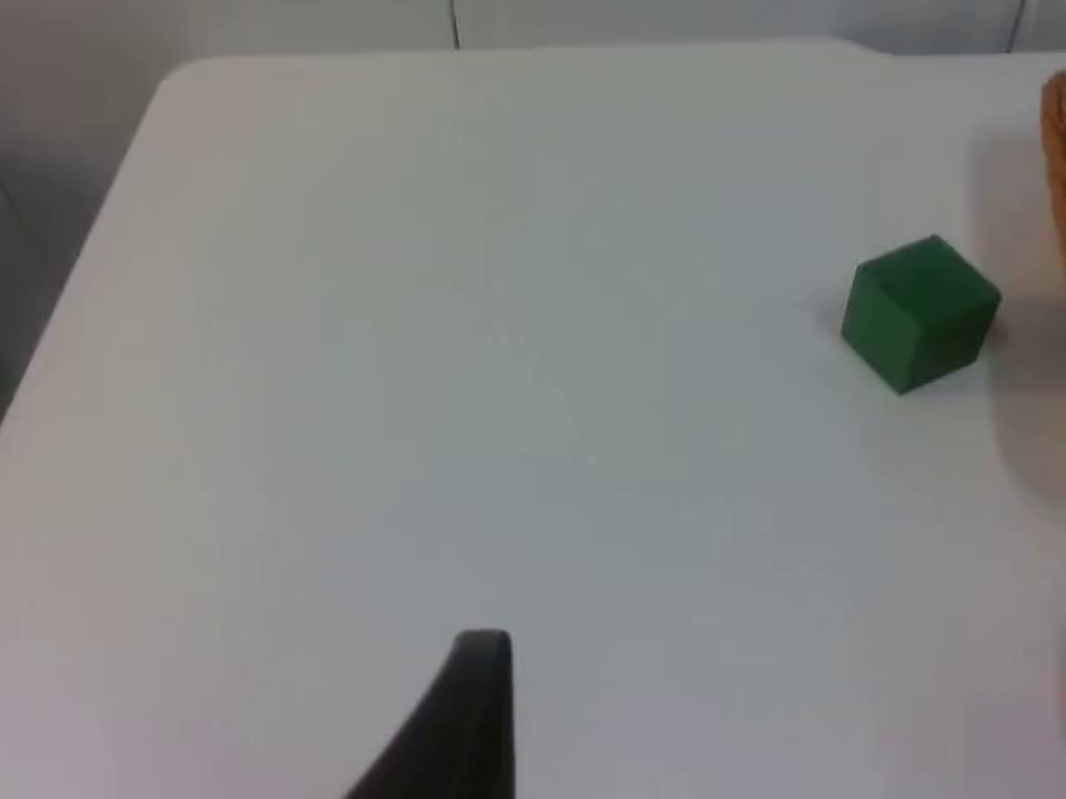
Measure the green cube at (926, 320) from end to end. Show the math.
Real size ≈ 7.3 cm
Edge pixels: (868, 262), (968, 362)
Apparent size = sqrt((968 - 868)^2 + (362 - 262)^2) = 141 px
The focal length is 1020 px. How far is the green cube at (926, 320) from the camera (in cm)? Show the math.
Distance from the camera = focal length * real size / apparent size = 1020 * 7.3 / 141 = 52.8 cm
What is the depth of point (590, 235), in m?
0.61
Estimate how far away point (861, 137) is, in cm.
65.6
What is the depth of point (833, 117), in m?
0.67
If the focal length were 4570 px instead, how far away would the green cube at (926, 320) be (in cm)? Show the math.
Distance from the camera = focal length * real size / apparent size = 4570 * 7.3 / 141 = 236.6 cm
